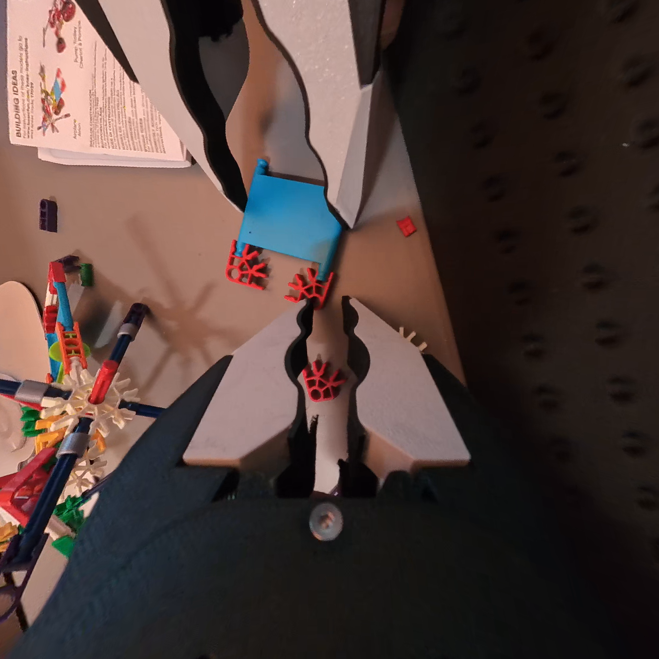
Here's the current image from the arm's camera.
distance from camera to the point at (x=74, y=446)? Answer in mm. Estimated at 122 mm.
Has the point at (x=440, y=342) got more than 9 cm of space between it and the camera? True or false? True
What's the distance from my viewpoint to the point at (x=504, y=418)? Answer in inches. About 4.8 in.
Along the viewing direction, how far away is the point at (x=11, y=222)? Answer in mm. It's 234 mm away.
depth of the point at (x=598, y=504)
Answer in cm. Depth: 11.1 cm.
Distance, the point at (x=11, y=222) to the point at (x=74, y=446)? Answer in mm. Roughly 239 mm.
